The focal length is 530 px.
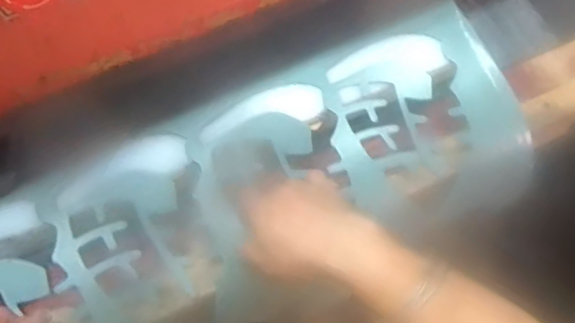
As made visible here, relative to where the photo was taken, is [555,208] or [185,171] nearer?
[185,171]

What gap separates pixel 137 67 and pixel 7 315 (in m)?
0.219

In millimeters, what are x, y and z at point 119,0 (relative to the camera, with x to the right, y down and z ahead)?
(-126, -123, 426)

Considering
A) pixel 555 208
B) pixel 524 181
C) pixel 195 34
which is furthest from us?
pixel 555 208

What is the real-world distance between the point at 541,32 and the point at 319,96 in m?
0.264

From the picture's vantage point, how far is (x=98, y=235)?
1.573 feet

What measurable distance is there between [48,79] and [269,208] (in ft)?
0.669

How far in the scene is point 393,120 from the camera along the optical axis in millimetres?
495

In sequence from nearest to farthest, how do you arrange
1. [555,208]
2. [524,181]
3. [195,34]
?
[195,34], [524,181], [555,208]

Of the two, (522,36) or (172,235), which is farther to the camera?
(522,36)

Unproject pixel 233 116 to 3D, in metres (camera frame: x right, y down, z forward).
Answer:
(-0.047, -0.042, 0.501)

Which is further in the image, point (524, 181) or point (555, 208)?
point (555, 208)

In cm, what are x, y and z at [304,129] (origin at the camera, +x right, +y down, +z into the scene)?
(1.8, -3.0, 49.9)

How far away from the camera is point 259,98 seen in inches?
19.82

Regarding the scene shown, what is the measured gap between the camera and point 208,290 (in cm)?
47.0

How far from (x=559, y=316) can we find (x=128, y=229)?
1269 millimetres

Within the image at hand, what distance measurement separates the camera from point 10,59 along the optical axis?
1.400 ft

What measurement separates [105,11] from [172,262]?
21.1 cm

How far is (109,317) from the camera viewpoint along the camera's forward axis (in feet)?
1.524

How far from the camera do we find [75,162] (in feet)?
1.603

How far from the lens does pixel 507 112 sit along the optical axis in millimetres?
491

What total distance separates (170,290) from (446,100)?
301mm

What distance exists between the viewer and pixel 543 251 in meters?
1.379
